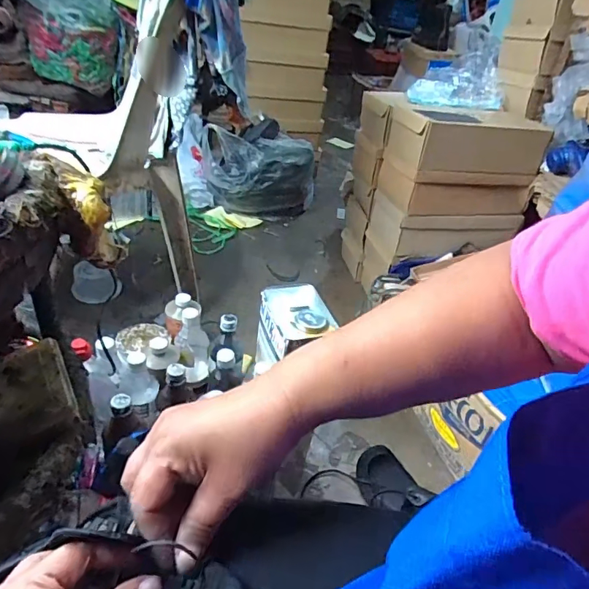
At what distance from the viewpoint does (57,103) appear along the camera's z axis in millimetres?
1573

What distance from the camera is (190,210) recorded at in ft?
5.106

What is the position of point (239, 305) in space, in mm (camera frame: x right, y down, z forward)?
(-140, 29, 1174)

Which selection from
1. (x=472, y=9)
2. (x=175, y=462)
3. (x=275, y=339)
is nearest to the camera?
(x=175, y=462)

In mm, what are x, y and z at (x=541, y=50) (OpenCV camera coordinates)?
(575, -570, 1081)

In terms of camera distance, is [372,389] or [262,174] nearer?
[372,389]

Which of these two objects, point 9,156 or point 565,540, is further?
point 9,156

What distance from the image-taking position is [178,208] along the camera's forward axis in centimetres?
100.4

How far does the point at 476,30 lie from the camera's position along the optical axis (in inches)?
73.57

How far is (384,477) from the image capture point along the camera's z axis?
81.0cm

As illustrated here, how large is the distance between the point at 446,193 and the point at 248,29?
0.958 meters

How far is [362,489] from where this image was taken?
815 mm

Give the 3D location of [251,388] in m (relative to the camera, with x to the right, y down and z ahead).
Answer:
(-0.028, 0.062, 0.305)

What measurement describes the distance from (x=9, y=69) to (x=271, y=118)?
85.7 cm

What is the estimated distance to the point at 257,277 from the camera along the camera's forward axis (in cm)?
131.2

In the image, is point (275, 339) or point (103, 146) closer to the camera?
point (275, 339)

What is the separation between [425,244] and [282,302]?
0.437m

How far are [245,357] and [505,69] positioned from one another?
0.934 metres

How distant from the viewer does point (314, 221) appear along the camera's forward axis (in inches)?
65.27

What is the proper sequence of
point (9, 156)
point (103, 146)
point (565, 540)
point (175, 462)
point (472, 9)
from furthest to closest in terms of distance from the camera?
point (472, 9) → point (103, 146) → point (9, 156) → point (175, 462) → point (565, 540)

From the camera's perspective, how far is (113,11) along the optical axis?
57.52 inches

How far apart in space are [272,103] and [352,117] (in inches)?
43.30

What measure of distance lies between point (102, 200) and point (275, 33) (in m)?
1.391
